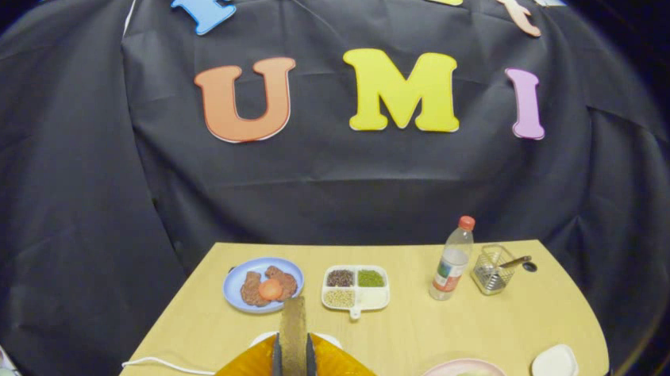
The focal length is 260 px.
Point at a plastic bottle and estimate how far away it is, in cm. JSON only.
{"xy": [451, 261], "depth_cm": 46.2}
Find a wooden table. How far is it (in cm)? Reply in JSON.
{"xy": [425, 329], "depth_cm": 44.2}
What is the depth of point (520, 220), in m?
0.758
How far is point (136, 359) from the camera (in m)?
0.362
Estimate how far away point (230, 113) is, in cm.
71.2
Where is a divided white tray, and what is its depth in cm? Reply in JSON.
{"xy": [375, 298], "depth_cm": 53.3}
